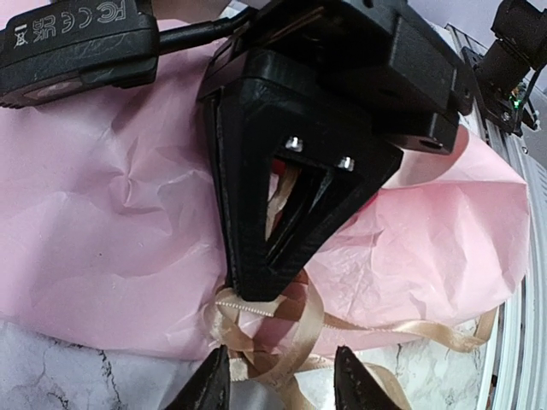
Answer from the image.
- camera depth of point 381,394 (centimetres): 6.1
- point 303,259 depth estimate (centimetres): 10.6
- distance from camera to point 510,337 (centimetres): 14.3
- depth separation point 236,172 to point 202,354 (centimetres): 3.1
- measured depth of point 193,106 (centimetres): 10.9
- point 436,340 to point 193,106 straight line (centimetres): 16.2
